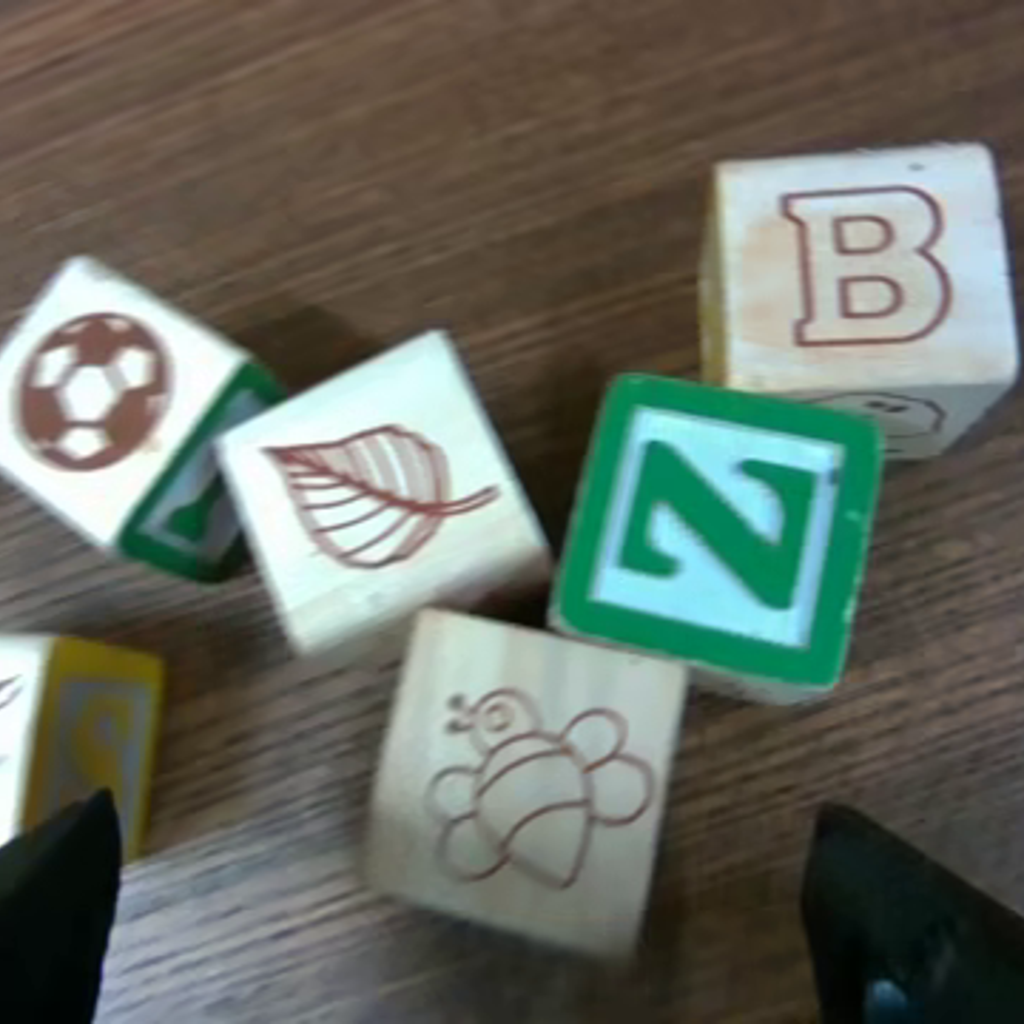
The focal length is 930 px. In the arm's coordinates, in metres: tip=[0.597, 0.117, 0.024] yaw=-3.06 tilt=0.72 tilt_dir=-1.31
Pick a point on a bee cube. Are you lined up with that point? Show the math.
Bee cube: at (527, 775)
Where the gripper would land, going straight down: (463, 846)
Error right in the image ≈ 0.007 m
Error up in the image ≈ 0.007 m
Image right, in the arm's axes = (cos(yaw), sin(yaw)) = (cos(-3.06), sin(-3.06)) = (-0.997, -0.082)
Image up, in the arm's axes = (-sin(yaw), cos(yaw)) = (0.082, -0.997)
Move = error right * image right + error up * image up = 0.007 * (-0.997, -0.082) + 0.007 * (0.082, -0.997) = (-0.006, -0.008) m
New position = tip + move = (0.597, 0.117) + (-0.006, -0.008) = (0.591, 0.109) m
Length of the move = sqrt((-0.006)^2 + (-0.008)^2) = 0.010 m
Lined up (within 0.02 m)? 0.010 < 0.02, so yes
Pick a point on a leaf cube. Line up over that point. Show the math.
Leaf cube: at (385, 487)
Where the gripper would land, going straight down: (463, 846)
Error right in the image ≈ -0.010 m
Error up in the image ≈ 0.040 m
Image right, in the arm's axes = (cos(yaw), sin(yaw)) = (cos(-3.06), sin(-3.06)) = (-0.997, -0.082)
Image up, in the arm's axes = (-sin(yaw), cos(yaw)) = (0.082, -0.997)
Move = error right * image right + error up * image up = -0.010 * (-0.997, -0.082) + 0.040 * (0.082, -0.997) = (0.013, -0.039) m
New position = tip + move = (0.597, 0.117) + (0.013, -0.039) = (0.610, 0.078) m
Length of the move = sqrt(0.013^2 + (-0.039)^2) = 0.041 m
Lined up to begin with (within 0.02 m)? 0.041 >= 0.02, so no
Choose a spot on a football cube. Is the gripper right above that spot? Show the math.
Football cube: at (100, 399)
Where the gripper would land, going straight down: (463, 846)
Error right in the image ≈ -0.051 m
Error up in the image ≈ 0.055 m
Image right, in the arm's axes = (cos(yaw), sin(yaw)) = (cos(-3.06), sin(-3.06)) = (-0.997, -0.082)
Image up, in the arm's axes = (-sin(yaw), cos(yaw)) = (0.082, -0.997)
Move = error right * image right + error up * image up = -0.051 * (-0.997, -0.082) + 0.055 * (0.082, -0.997) = (0.055, -0.051) m
New position = tip + move = (0.597, 0.117) + (0.055, -0.051) = (0.652, 0.066) m
Length of the move = sqrt(0.055^2 + (-0.051)^2) = 0.075 m
Lined up (within 0.02 m)? 0.075 >= 0.02, so no
